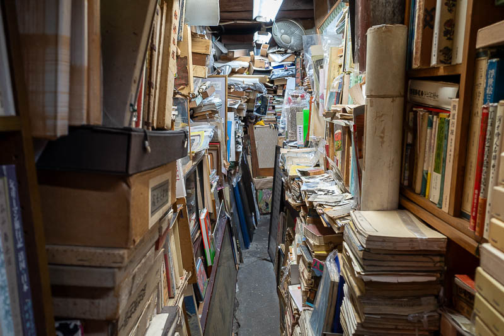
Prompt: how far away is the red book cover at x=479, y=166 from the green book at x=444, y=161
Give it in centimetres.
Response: 11.3

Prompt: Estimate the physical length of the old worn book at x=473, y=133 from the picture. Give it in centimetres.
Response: 27.5

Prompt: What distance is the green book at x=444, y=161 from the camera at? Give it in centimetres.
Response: 72.8

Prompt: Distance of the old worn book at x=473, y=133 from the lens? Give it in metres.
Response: 0.652

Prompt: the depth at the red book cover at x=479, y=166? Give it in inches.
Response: 24.2

